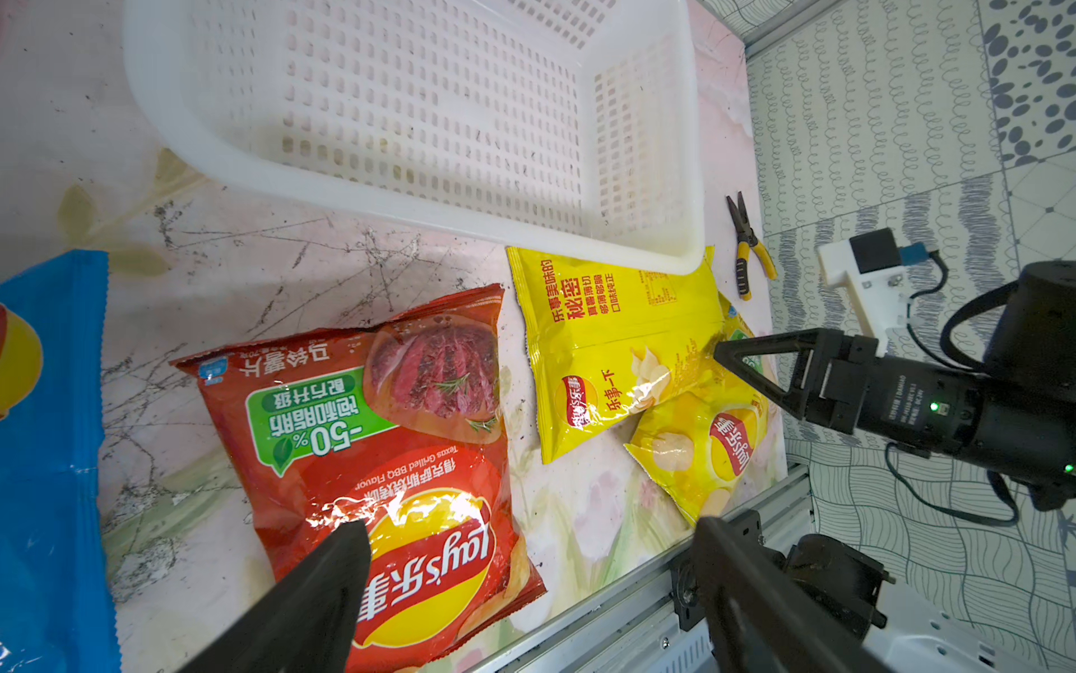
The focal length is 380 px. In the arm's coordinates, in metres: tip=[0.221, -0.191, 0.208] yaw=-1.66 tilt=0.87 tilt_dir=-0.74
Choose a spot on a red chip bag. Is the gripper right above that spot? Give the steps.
Red chip bag: at (356, 419)
Where the gripper would land: (393, 474)
Error right in the picture ≈ -0.018 m
Error up in the picture ≈ 0.026 m
Picture right, in the arm's axes = (cos(yaw), sin(yaw)) = (cos(-1.66), sin(-1.66)) = (-0.089, -0.996)
Picture up, in the arm's axes = (-sin(yaw), cos(yaw)) = (0.996, -0.089)
Move = error right × picture right + error up × picture up = -0.018 × (-0.089, -0.996) + 0.026 × (0.996, -0.089) = (0.027, 0.016) m
New position = tip + move = (0.221, -0.191) + (0.027, 0.016) = (0.248, -0.175) m
Length of the move = √(0.027² + 0.016²) = 0.031 m
Lined up (within 0.02 m)? 0.031 ≥ 0.02, so no
